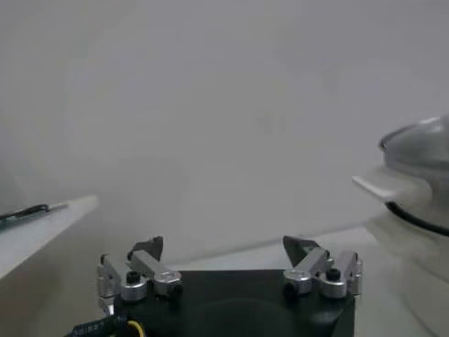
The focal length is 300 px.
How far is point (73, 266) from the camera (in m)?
0.731
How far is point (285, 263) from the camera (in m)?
0.577
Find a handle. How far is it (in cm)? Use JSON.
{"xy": [393, 186], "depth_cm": 30.5}
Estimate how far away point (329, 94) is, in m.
0.604
